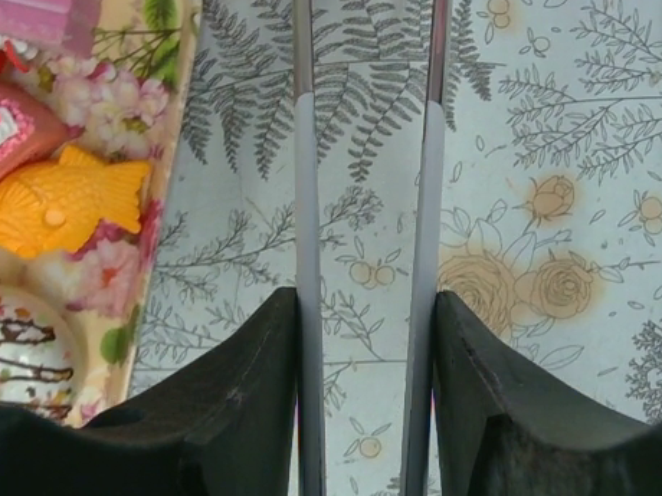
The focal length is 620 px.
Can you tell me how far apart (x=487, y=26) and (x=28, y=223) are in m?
0.196

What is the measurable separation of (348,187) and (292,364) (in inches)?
5.58

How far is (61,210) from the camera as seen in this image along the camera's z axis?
23.9cm

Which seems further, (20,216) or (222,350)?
(20,216)

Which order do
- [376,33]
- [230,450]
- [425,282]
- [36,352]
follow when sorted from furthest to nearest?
[376,33] > [36,352] > [425,282] > [230,450]

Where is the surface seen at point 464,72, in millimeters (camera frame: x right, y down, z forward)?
(55, -73, 254)

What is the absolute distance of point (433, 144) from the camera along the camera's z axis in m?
0.158

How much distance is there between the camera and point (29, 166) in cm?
23.9

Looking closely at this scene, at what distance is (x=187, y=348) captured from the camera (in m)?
0.266

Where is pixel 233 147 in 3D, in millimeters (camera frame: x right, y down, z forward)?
(-39, -41, 257)

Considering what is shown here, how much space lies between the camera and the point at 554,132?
25.7 centimetres

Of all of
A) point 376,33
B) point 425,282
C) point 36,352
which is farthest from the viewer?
point 376,33

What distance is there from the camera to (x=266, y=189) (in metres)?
0.259

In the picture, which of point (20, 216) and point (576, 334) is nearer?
point (20, 216)

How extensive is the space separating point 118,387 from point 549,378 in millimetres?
206

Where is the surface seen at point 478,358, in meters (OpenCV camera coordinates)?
(0.023, 0.018, 0.098)

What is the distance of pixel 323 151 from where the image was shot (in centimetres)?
25.7

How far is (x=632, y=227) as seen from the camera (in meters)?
0.262

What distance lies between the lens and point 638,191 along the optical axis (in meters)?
0.260

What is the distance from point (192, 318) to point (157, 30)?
0.385 ft

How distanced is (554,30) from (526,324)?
0.125 meters

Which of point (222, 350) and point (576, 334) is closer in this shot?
point (222, 350)
